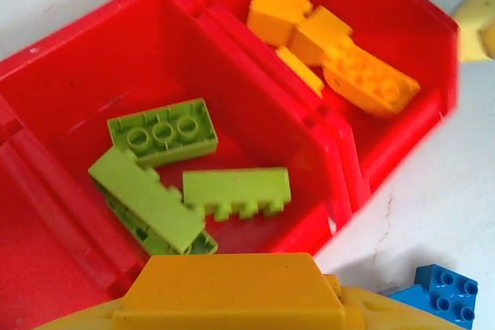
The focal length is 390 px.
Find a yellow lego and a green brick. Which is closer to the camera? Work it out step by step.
Yellow lego: pixel (278, 7), depth ≈ 28.3 cm
Green brick: pixel (175, 132), depth ≈ 25.3 cm
Comparison: 25.3 < 28.3
Closer: green brick
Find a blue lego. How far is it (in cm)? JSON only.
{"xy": [443, 292], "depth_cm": 24.4}
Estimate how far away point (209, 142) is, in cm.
25.3
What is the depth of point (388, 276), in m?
0.26
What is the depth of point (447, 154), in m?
0.30
